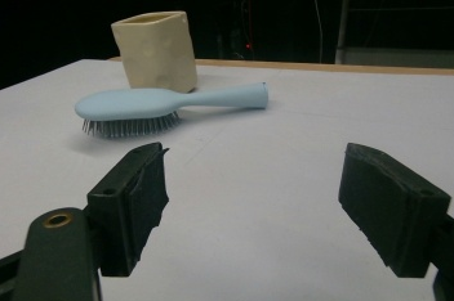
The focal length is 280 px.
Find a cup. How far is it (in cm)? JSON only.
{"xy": [151, 36], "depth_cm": 33.7}
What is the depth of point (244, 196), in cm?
22.3
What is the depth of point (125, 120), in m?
0.32
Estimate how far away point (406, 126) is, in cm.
27.6
